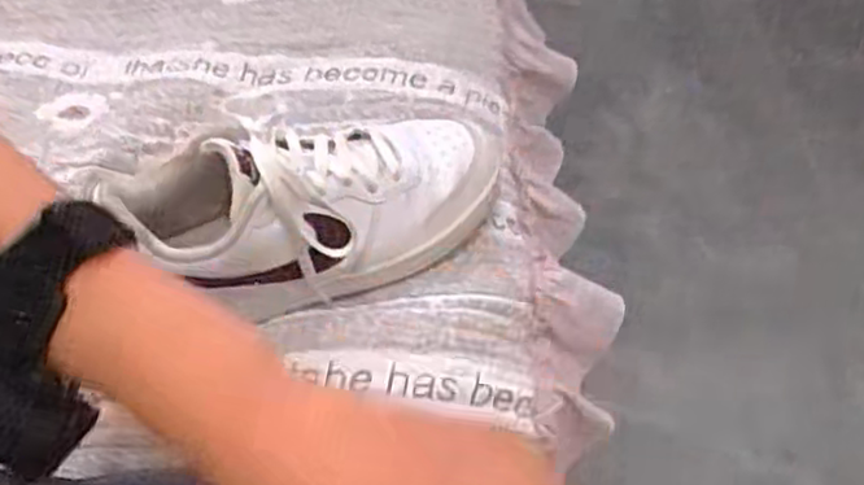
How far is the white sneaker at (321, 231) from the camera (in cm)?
51.5
